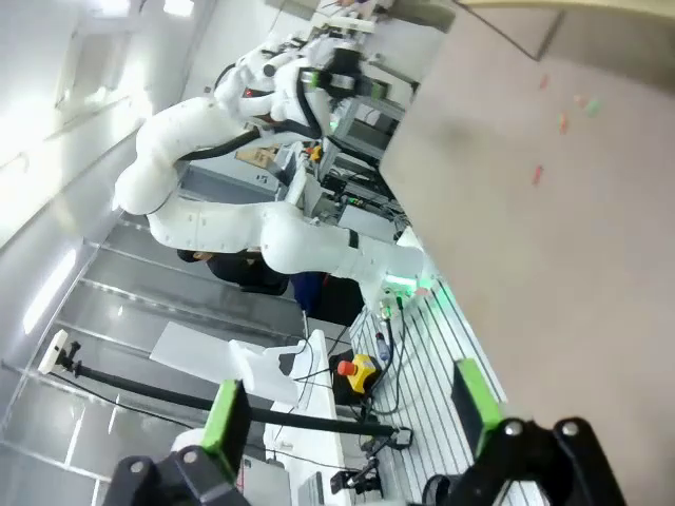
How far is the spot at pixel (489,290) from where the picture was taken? Maybe 512 millimeters.
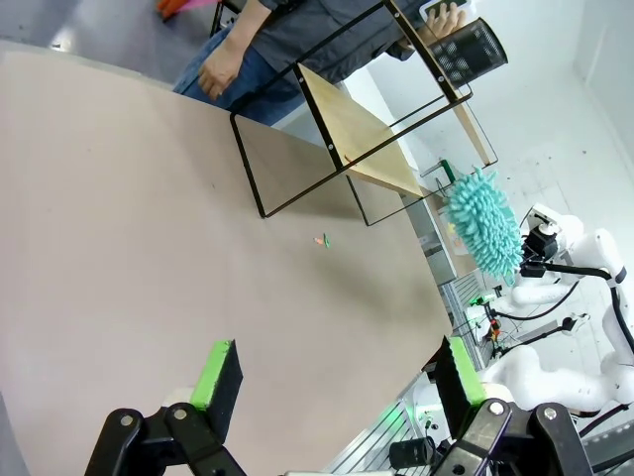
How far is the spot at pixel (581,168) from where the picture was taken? Maybe 2201 millimeters.
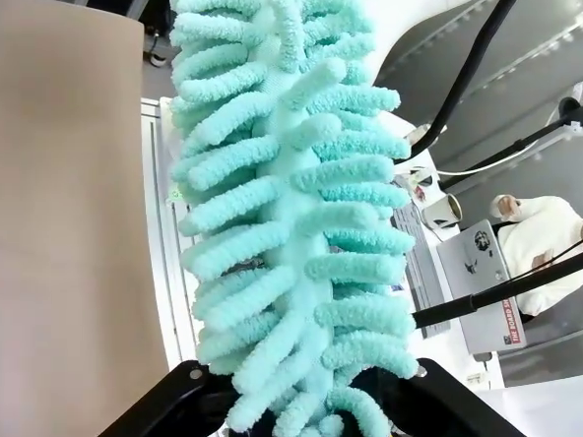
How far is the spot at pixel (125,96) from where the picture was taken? Maybe 526 millimeters.
